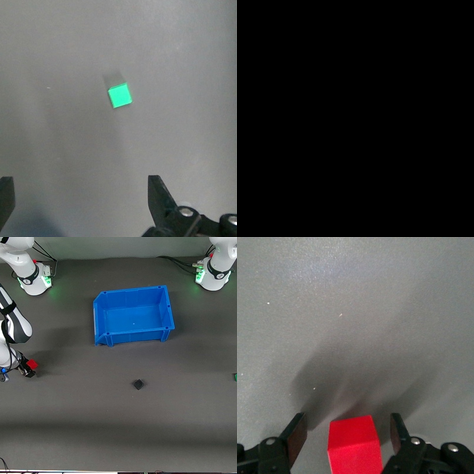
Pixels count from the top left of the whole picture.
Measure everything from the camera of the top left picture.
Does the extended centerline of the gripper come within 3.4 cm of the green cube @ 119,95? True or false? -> false
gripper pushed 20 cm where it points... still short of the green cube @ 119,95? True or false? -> true
